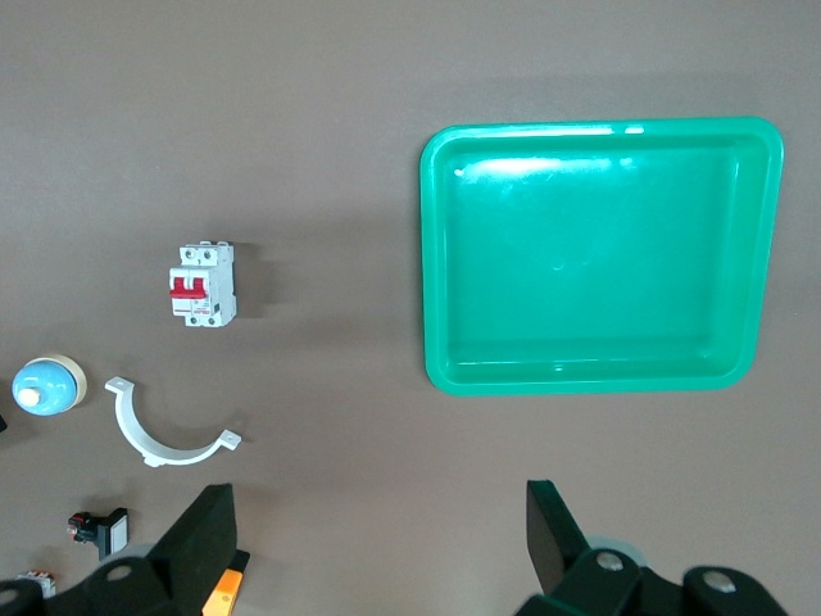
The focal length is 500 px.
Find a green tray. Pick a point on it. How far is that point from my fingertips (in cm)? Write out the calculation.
Where the fingertips would meet: at (380, 490), depth ≈ 16.4 cm
Green tray: at (443, 256), depth ≈ 48.9 cm
Ahead = object depth − fingertip depth = 48.9 − 16.4 = 32.5 cm
Right of the fingertips ≈ 4.0 cm
Down from the fingertips ≈ -11.3 cm
Distance = √(ahead² + right² + down²) = √(32.5² + 4.0² + (-11.3)²) = 34.6 cm
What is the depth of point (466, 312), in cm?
51.9
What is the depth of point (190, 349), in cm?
53.5
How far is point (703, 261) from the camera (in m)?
0.500
